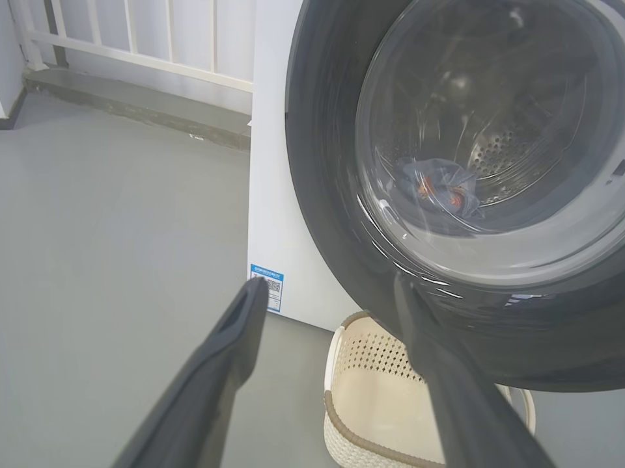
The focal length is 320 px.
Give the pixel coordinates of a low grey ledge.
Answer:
[138, 107]

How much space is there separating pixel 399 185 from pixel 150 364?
45.9 centimetres

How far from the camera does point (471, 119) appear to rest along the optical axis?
392 millimetres

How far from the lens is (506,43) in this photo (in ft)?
1.072

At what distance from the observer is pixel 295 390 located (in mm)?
509

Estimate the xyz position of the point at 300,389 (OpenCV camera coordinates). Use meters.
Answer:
(-0.018, 0.246, 0.513)

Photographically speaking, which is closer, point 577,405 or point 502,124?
point 502,124

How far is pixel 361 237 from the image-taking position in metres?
0.430

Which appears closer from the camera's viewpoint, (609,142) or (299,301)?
(609,142)

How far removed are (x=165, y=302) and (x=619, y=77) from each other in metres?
0.728

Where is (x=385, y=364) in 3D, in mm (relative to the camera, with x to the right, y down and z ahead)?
(131, 235, 566)

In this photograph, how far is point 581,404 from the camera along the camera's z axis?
55.6 centimetres

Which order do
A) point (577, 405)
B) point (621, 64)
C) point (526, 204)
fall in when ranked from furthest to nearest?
point (577, 405) > point (526, 204) > point (621, 64)

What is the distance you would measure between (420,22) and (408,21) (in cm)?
1.3

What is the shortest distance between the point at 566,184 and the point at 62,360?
0.733 metres

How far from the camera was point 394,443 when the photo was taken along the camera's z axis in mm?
468

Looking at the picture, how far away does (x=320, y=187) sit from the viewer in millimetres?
433

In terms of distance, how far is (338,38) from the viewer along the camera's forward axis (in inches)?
13.12
